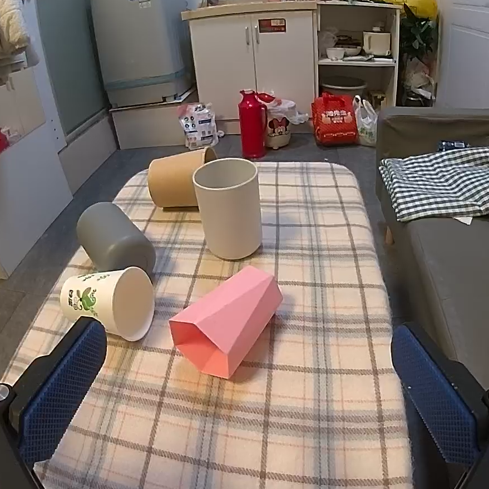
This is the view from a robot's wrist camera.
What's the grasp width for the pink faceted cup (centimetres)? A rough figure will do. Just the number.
6
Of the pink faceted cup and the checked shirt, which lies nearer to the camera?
pink faceted cup
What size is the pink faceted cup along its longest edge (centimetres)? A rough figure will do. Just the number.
11
